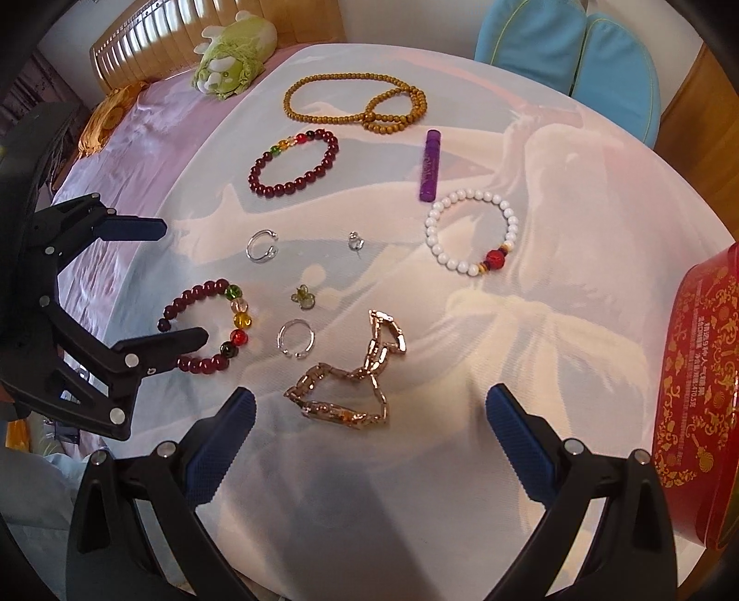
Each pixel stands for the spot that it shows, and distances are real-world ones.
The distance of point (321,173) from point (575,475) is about 199 mm.
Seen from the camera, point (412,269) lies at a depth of 149 mm.
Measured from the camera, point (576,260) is 139 mm away.
